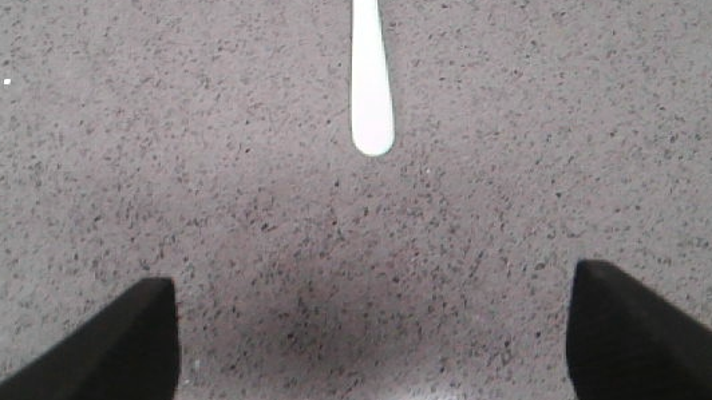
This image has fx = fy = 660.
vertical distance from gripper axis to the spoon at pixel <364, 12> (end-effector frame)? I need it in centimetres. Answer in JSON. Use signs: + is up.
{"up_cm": 0.9}
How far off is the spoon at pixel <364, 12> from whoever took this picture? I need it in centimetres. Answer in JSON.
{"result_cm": 34.7}
